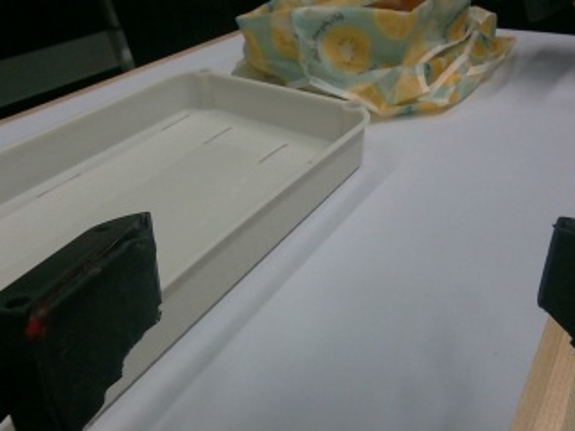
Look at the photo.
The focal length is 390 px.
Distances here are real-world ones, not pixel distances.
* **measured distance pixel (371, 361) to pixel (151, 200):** 19.0 centimeters.
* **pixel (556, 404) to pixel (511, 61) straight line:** 39.9 centimeters.
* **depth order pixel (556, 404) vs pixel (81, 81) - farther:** Pixel (81, 81).
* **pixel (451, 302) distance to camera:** 19.5 centimeters.
